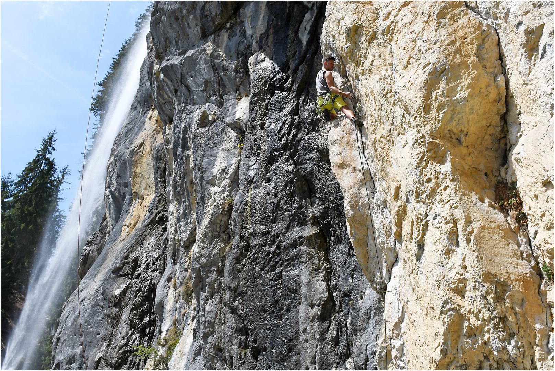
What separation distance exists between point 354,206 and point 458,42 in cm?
265

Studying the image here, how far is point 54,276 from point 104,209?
806 centimetres

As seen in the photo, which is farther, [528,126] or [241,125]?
[241,125]

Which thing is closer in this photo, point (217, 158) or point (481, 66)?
point (481, 66)

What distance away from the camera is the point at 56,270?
27.2 m

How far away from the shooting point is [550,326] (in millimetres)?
2984

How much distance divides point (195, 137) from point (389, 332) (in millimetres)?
6759

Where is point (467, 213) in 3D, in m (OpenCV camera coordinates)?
(1.88, 0.28, 3.54)

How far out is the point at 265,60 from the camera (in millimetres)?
8164

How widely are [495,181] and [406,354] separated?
2.35 m

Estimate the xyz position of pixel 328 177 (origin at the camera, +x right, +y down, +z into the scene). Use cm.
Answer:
(92, -14, 644)

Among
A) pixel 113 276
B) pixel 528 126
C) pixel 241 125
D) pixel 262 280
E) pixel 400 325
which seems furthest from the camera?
pixel 113 276

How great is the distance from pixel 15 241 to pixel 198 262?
25114mm

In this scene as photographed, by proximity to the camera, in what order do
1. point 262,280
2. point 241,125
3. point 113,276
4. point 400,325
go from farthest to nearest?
point 113,276, point 241,125, point 262,280, point 400,325

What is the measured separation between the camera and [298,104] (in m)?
7.31

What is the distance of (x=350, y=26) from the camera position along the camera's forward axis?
531 cm

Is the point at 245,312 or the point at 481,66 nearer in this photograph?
the point at 481,66

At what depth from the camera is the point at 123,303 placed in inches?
417

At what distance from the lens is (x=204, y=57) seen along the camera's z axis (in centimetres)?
973

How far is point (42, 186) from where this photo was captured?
2797cm

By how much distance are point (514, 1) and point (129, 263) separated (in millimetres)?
11184

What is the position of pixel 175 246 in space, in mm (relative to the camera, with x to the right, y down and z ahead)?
(-2952, 1758, 10383)

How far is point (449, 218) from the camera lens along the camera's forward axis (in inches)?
145
